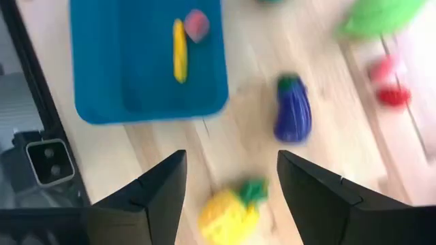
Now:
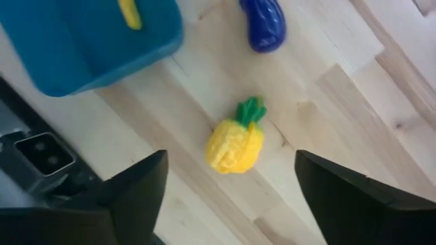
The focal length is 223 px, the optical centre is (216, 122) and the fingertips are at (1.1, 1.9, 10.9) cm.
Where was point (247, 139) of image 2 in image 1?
[243, 219]
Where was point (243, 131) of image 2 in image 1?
[242, 209]
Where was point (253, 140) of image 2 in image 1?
[247, 221]
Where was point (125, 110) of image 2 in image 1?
[142, 149]
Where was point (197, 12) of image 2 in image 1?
[237, 85]
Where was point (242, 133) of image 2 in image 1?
[241, 211]
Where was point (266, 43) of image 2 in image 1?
[288, 138]
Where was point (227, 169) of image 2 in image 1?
[216, 243]
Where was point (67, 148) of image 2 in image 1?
[71, 161]
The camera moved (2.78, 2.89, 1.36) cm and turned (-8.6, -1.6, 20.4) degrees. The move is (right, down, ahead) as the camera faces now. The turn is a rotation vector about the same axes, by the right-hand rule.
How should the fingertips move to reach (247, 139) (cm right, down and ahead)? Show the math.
Same point in image 1: (243, 219)
Lens distortion: small
Without the rotation = (243, 219) rotated by (8.6, 1.6, -20.4) degrees = (273, 167)
Parallax in y = 167 - 139 = 28 px
Pixels from centre = 167 - 122 = 45 px
Depth = (focal length * move down - pixels from centre * move ahead) / parallax = (223 * 2.89 - 45 * 1.36) / 28 = (644.47 - 61.2) / 28 = 583.27 / 28 = 20.8 cm
Right of the camera = (x - centre x) * depth / focal length = (247 - 216) * 20.8 / 223 = 2.9 cm
Down from the camera = (y - centre y) * depth / focal length = (139 - 122) * 20.8 / 223 = 1.6 cm
Offset = (right, down, depth) - fingertips = (2.9, 1.6, 20.8) - (1.1, 1.9, 10.9) = (1.8, -0.3, 9.9) cm
Is that point where the fingertips would close? no
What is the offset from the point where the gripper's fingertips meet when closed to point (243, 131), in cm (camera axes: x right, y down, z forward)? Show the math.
Same point in image 1: (242, 209)
Lens distortion: small
Without the rotation = (242, 209) rotated by (8.6, 1.6, -20.4) degrees = (269, 159)
Parallax in y = 159 - 131 = 28 px
Pixels from centre = 159 - 122 = 37 px
Depth = (focal length * move down - pixels from centre * move ahead) / parallax = (223 * 2.89 - 37 * 1.36) / 28 = (644.47 - 50.32) / 28 = 594.15 / 28 = 21.2 cm
Right of the camera = (x - centre x) * depth / focal length = (243 - 216) * 21.2 / 223 = 2.6 cm
Down from the camera = (y - centre y) * depth / focal length = (131 - 122) * 21.2 / 223 = 0.9 cm
Offset = (right, down, depth) - fingertips = (2.6, 0.9, 21.2) - (1.1, 1.9, 10.9) = (1.5, -1.0, 10.3) cm
Is that point where the fingertips would close? no
